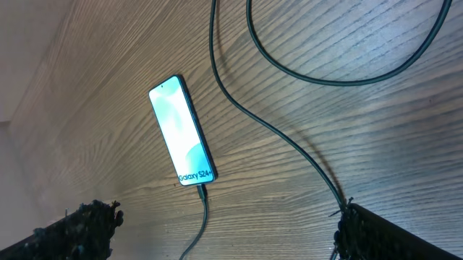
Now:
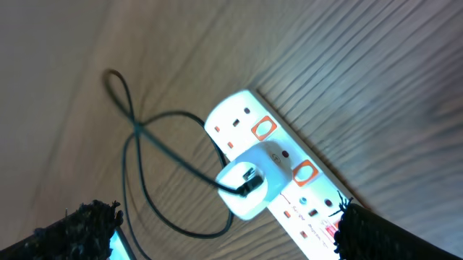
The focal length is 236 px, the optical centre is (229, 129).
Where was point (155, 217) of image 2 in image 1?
[253, 59]
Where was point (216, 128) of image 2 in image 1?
out of view
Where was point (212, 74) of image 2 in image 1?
out of view
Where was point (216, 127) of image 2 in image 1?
out of view
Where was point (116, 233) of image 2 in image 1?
[177, 82]
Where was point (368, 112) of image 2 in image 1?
out of view
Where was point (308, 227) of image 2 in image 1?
out of view
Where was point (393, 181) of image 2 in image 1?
out of view
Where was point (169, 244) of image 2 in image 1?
[266, 97]
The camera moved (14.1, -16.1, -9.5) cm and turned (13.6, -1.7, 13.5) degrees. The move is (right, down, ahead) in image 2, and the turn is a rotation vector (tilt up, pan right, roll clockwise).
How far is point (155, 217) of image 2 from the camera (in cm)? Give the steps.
Same point in image 1: (253, 59)
Lens distortion: small
Without the rotation = (253, 59) rotated by (-13.6, 1.7, -13.5) degrees = (249, 112)
Shift in y = 112 - 217 = -105 px
Pixels from centre = 112 - 129 = -17 px
Depth = (focal length * move down - pixels from centre * move ahead) / shift = (236 * (-16.1) - (-17) * (-9.5)) / (-105) = (-3799.6 - 161.5) / (-105) = -3961.1 / (-105) = 37.7 cm
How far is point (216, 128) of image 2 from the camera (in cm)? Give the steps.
Same point in image 1: out of view, so can't triangulate
Depth by eye ~ 24.9 cm
